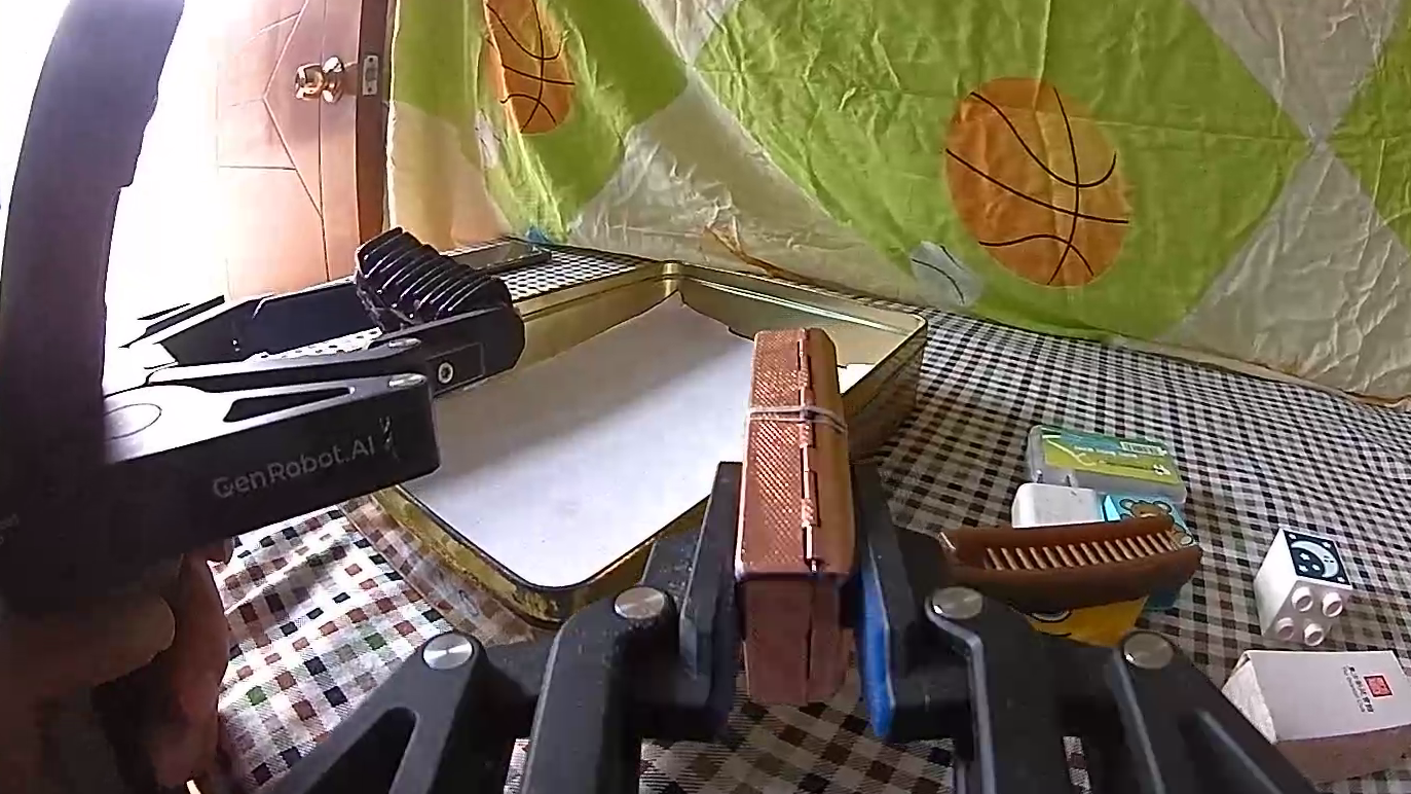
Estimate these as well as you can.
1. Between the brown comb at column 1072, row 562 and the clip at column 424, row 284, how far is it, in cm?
21.5 centimeters.
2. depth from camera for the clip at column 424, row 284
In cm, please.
17.1 centimeters.
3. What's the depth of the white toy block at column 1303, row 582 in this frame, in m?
0.163 meters.
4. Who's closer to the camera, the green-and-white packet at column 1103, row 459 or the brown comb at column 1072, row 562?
The brown comb.
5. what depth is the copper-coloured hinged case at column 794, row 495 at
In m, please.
0.097 meters.
